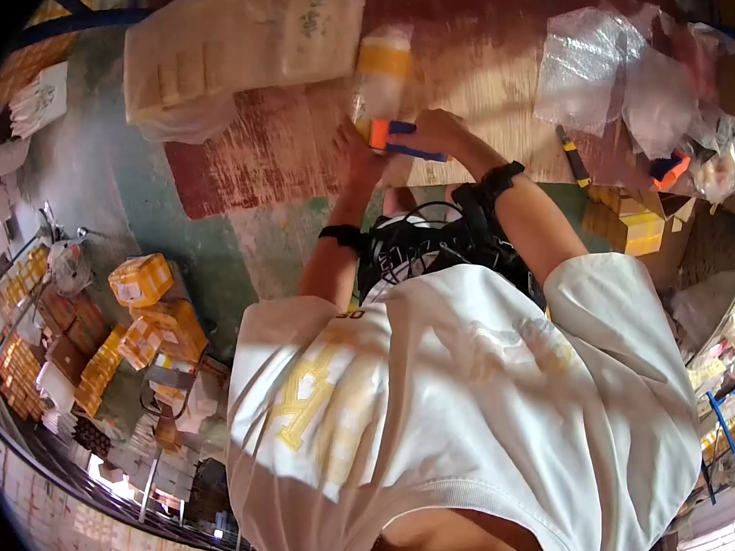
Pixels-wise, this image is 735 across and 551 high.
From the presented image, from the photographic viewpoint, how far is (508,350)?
0.795 ft

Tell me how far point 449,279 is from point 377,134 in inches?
12.55

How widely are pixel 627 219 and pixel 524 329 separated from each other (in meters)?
1.21

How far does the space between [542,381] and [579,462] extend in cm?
8.3

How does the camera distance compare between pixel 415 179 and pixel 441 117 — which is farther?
pixel 415 179

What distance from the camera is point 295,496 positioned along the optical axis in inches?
7.07

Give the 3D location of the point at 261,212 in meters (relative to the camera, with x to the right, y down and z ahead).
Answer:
(-0.558, -0.323, 1.482)

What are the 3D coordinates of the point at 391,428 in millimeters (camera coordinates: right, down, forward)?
(15, 118, 210)

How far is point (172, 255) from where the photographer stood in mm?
1670

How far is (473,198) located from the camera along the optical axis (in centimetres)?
39.0

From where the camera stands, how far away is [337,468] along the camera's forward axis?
0.632 ft

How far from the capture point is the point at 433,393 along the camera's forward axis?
218 mm

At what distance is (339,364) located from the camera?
0.29 metres

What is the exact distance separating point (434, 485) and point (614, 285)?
0.28m

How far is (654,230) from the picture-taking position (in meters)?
0.82

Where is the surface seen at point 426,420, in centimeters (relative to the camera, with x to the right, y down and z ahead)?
(4.0, 10.5, 19.6)

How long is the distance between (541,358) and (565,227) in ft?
0.63

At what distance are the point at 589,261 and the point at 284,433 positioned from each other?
370mm

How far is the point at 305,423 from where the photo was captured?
23.8 centimetres
